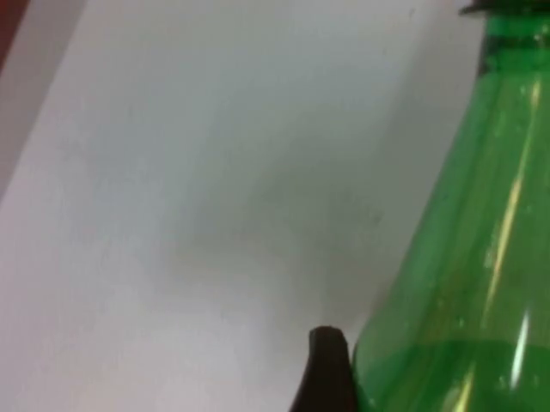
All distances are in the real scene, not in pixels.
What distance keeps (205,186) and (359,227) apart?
0.138 ft

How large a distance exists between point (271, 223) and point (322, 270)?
19mm

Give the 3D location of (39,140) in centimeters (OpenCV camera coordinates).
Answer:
(-6.1, -2.1, 13.7)

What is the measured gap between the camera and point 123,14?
13.1 centimetres

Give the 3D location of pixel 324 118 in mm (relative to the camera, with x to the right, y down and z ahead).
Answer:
(13, -26, 134)

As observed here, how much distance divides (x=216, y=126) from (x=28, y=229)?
0.057m

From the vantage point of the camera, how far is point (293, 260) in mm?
140

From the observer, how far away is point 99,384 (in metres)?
0.148

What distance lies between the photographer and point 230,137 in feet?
0.444

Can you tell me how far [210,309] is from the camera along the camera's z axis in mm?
143

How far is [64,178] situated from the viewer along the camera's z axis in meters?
0.138

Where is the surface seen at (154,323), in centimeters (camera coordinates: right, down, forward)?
(-3.3, 2.8, 14.4)

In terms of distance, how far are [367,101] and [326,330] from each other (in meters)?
0.059

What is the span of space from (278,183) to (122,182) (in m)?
0.041

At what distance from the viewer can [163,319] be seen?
5.67 inches

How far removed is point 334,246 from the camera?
5.50 inches

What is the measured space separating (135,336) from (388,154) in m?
0.084

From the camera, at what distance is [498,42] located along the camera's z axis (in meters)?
0.130
